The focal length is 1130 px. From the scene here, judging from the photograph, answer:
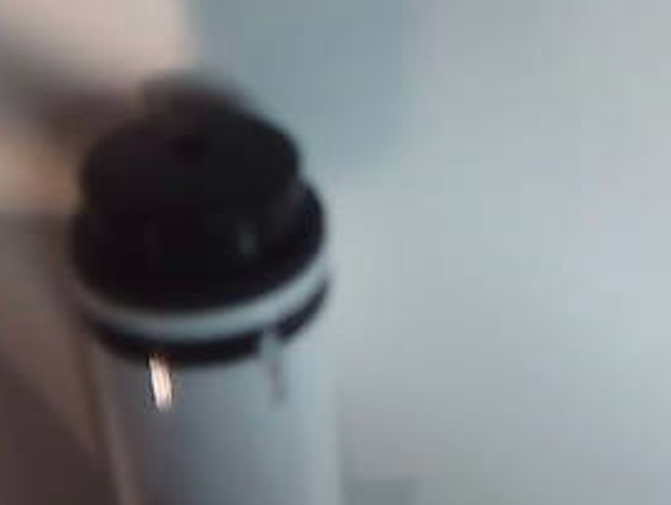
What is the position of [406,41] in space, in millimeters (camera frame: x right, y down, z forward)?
(5, -14, 75)

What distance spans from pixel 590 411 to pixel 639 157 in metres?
0.027

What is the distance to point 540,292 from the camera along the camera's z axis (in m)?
0.088

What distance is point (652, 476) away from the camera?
0.102 meters

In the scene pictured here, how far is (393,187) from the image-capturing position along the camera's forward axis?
0.083 metres

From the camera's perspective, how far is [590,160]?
80mm

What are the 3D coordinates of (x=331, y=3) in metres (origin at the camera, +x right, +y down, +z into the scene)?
(0.000, -0.016, 0.073)

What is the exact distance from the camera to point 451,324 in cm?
9.1

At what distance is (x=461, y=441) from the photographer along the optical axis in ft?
0.330

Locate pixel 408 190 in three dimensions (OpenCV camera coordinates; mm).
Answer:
(5, -5, 83)

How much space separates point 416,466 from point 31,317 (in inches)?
1.43

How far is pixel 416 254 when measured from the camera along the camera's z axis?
0.087 m

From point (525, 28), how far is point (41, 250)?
0.042 metres

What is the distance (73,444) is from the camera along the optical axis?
4.11 inches

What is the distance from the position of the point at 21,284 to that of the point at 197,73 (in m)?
0.026

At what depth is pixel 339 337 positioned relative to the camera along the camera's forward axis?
0.306 ft
